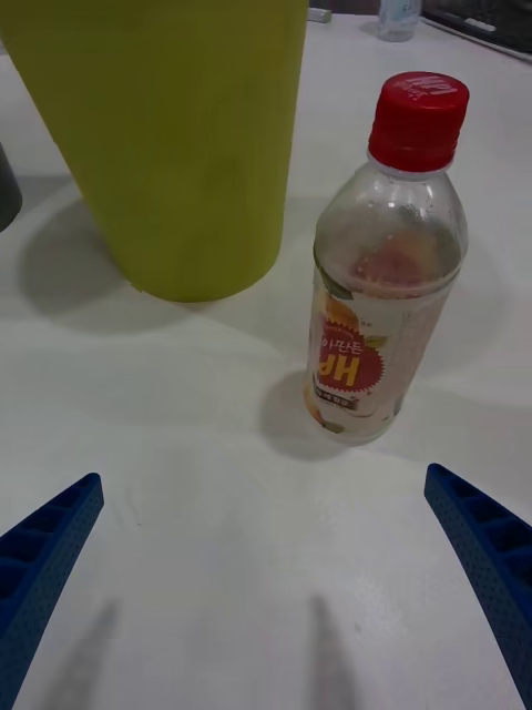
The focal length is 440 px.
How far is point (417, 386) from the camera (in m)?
0.317
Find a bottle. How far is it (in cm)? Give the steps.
Location: (382, 276)
Edges: (316, 225), (454, 285)
Span in the image = √((454 - 316)² + (285 - 225)²) = 150 px
Physical span ≈ 6.5 cm
Depth = focal length · physical span / span in the image = 440 · 6.5 / 150 = 19.1 cm
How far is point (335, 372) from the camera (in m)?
0.240
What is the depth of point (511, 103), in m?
0.550
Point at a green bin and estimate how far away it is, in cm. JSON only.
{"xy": [166, 134], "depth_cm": 25.2}
